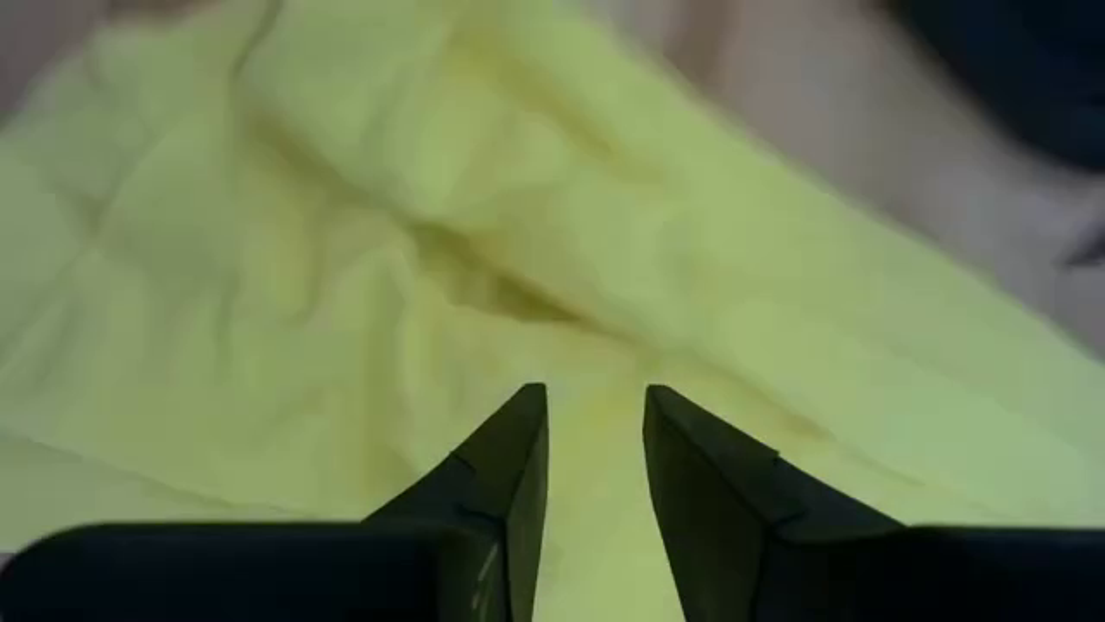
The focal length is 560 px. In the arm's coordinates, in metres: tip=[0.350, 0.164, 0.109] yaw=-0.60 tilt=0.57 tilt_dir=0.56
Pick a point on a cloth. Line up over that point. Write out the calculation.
Cloth: pixel (370, 209)
Where the gripper would land: (510, 413)
Gap right in the picture ≈ -0.058 m
Gap up in the picture ≈ 0.077 m
Picture right, in the arm's axes = (cos(yaw), sin(yaw)) = (cos(-0.60), sin(-0.60)) = (0.825, -0.565)
Picture up, in the arm's axes = (-sin(yaw), cos(yaw)) = (0.565, 0.825)
Move = gap right · picture right + gap up · picture up = -0.058 · (0.825, -0.565) + 0.077 · (0.565, 0.825) = (-0.004, 0.096) m
New position = tip + move = (0.350, 0.164) + (-0.004, 0.096) = (0.346, 0.260) m
Distance to move = √((-0.004)² + 0.096²) = 0.096 m
Lined up before moving (within 0.02 m)? 0.096 ≥ 0.02, so no
